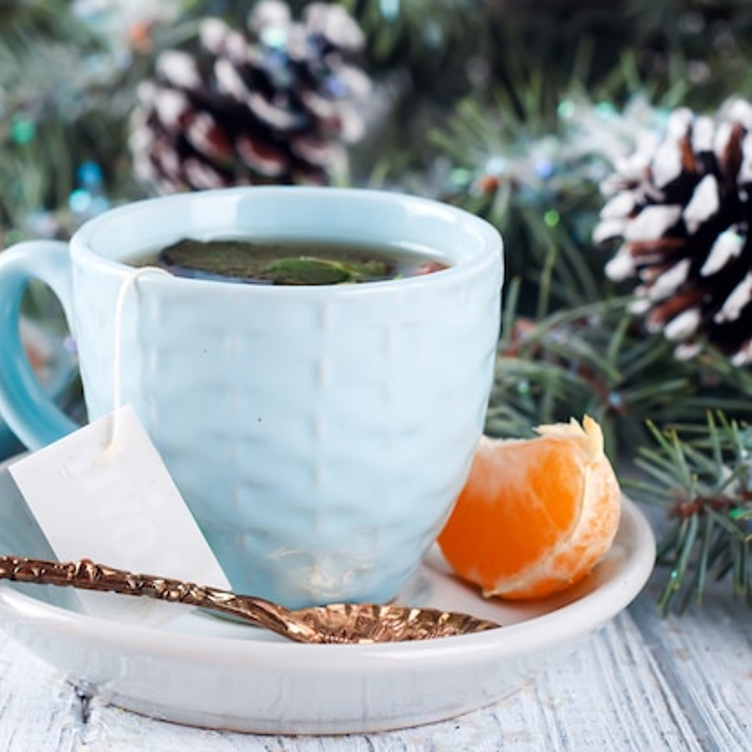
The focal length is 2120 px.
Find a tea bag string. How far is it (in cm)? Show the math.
Position in the image: (120, 353)
Edge pixels: (105, 460), (134, 270)
Size in the image = sqrt((134 - 105)^2 + (460 - 270)^2) = 192 px
Real size ≈ 3.9 cm
Distance from the camera = focal length * real size / size in the image = 2120 * 3.9 / 192 = 43.1 cm
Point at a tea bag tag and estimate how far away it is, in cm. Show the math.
Position in the image: (116, 512)
Edge pixels: (58, 441), (183, 610)
Size in the image = sqrt((183 - 58)^2 + (610 - 441)^2) = 210 px
Real size ≈ 4.3 cm
Distance from the camera = focal length * real size / size in the image = 2120 * 4.3 / 210 = 43.4 cm
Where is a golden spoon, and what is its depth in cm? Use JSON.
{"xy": [147, 586], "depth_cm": 42.3}
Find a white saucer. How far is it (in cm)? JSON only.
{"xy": [272, 664], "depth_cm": 39.4}
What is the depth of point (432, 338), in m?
0.43
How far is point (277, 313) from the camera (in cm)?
41.6
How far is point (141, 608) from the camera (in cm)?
43.0
